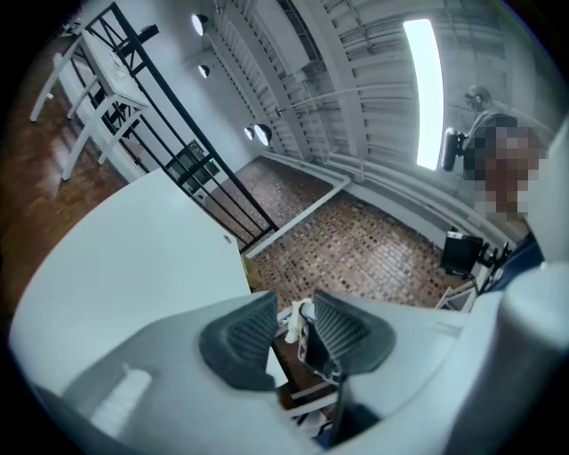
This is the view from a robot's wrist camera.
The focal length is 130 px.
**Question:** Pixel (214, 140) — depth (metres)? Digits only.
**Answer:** 3.961

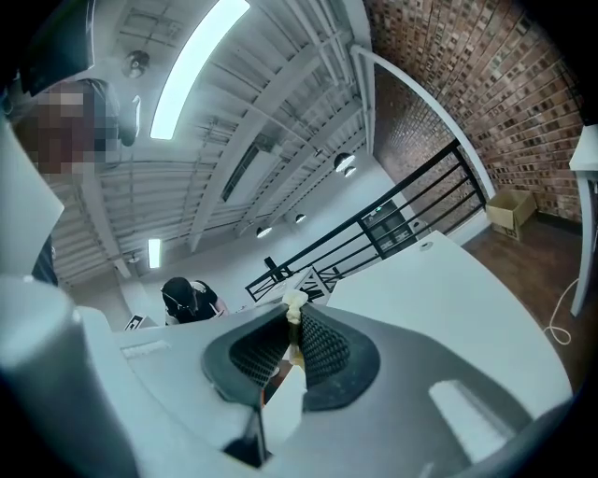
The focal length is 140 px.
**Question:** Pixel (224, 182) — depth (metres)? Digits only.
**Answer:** 2.043

